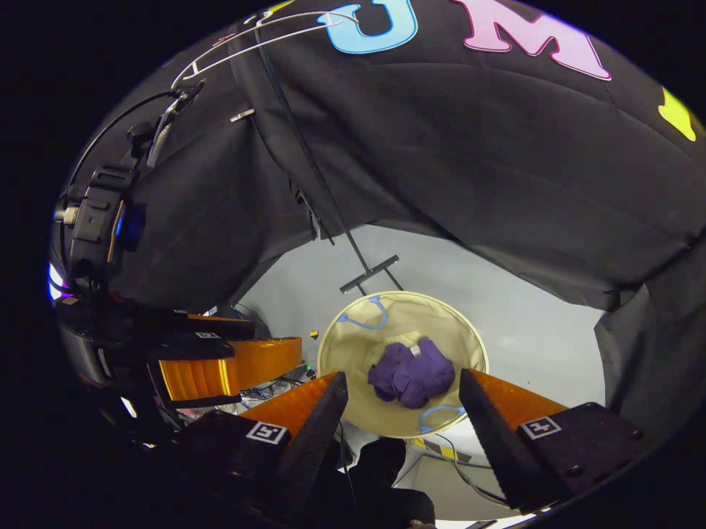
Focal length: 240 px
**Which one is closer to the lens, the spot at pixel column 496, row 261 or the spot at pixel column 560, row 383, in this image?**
spot at pixel column 560, row 383

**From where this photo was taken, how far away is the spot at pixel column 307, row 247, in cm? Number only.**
122.9

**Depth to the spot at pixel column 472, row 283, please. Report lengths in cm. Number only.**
74.1

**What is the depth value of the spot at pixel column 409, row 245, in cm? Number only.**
95.3

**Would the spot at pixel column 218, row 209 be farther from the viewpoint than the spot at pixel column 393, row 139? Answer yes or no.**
Yes

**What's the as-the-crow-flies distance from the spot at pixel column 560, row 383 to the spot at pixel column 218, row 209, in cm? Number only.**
143.8

